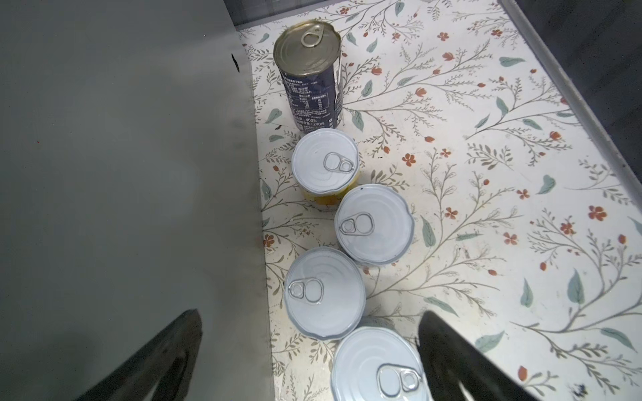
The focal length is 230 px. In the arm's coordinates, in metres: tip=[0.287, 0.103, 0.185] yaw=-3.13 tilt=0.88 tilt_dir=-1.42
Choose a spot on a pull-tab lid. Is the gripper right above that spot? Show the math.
Pull-tab lid: at (324, 283)
Spot straight below the gripper: (329, 309)
Error right in the image ≈ -0.004 m
Error up in the image ≈ 0.021 m
Image right, in the arm's axes = (cos(yaw), sin(yaw)) = (cos(-3.13), sin(-3.13)) = (-1.000, -0.012)
Image up, in the arm's axes = (-sin(yaw), cos(yaw)) = (0.012, -1.000)
Move = error right × image right + error up × image up = -0.004 × (-1.000, -0.012) + 0.021 × (0.012, -1.000) = (0.004, -0.021) m
Goal = tip + move = (0.287, 0.103) + (0.004, -0.021) = (0.291, 0.082) m
Length of the move = √(0.004² + (-0.021)²) = 0.021 m
Lined up (within 0.02 m)? 0.021 ≥ 0.02, so no
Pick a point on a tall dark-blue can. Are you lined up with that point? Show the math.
Tall dark-blue can: at (308, 45)
Spot straight below the gripper: (329, 309)
Error right in the image ≈ -0.007 m
Error up in the image ≈ 0.245 m
Image right, in the arm's axes = (cos(yaw), sin(yaw)) = (cos(-3.13), sin(-3.13)) = (-1.000, -0.012)
Image up, in the arm's axes = (-sin(yaw), cos(yaw)) = (0.012, -1.000)
Move = error right × image right + error up × image up = -0.007 × (-1.000, -0.012) + 0.245 × (0.012, -1.000) = (0.010, -0.245) m
Goal = tip + move = (0.287, 0.103) + (0.010, -0.245) = (0.297, -0.142) m
Length of the move = √(0.010² + (-0.245)²) = 0.245 m
Lined up (within 0.02 m)? 0.245 ≥ 0.02, so no
